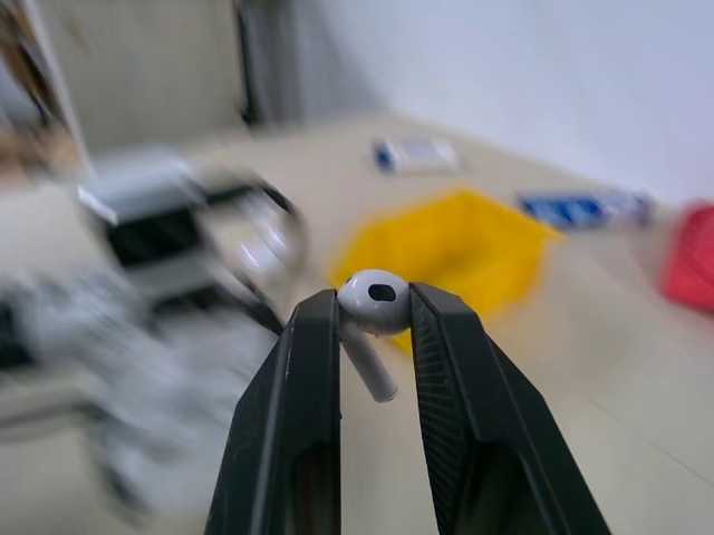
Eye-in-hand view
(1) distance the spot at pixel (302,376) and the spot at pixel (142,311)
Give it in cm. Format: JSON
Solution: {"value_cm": 18.6}
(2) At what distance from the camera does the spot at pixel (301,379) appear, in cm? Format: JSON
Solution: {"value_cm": 6.5}
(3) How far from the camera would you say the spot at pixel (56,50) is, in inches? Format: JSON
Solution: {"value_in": 38.7}
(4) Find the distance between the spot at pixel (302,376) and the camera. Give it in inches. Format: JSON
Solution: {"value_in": 2.6}
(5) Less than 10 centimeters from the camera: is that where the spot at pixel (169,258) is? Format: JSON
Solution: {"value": false}
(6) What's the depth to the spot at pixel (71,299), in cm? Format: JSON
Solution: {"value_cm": 24.2}
